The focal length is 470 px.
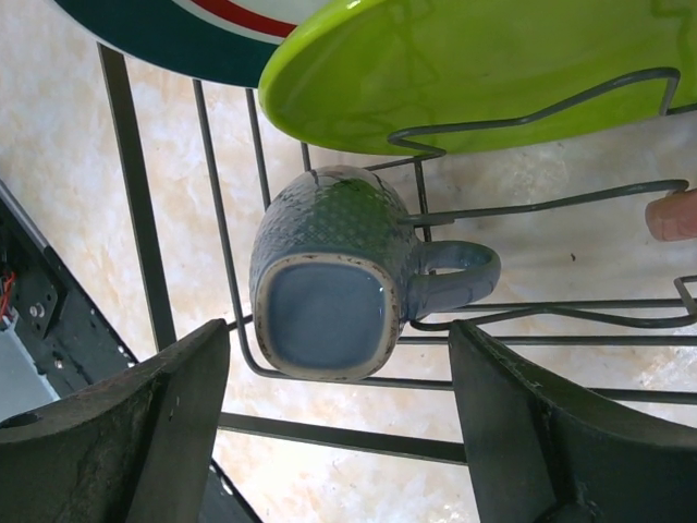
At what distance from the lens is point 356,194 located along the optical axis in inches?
6.46

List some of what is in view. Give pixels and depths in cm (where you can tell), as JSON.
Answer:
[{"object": "lime-green plate", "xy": [543, 65]}, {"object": "grey mug", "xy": [326, 295], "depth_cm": 13.5}]

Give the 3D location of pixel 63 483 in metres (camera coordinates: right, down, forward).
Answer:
(-0.037, 0.029, 0.060)

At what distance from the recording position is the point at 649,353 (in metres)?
0.201

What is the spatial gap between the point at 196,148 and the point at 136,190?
69 mm

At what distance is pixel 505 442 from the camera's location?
9.6 centimetres

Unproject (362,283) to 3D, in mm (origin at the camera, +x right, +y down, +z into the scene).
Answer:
(4, 6, 134)

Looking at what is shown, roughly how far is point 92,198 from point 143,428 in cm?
35.6

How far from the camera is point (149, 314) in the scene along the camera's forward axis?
1.201 feet

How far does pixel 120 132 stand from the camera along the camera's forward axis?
13.63 inches

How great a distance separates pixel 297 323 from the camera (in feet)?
0.448

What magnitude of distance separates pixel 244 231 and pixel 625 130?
21.7 cm

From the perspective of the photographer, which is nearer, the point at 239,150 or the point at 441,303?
the point at 441,303

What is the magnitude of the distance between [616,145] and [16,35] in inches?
18.42

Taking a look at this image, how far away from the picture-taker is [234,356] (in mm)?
330

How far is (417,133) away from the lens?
0.554 ft

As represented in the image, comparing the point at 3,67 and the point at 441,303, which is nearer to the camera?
the point at 441,303

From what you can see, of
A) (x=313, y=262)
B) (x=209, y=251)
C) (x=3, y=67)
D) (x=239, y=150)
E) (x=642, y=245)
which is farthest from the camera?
(x=3, y=67)
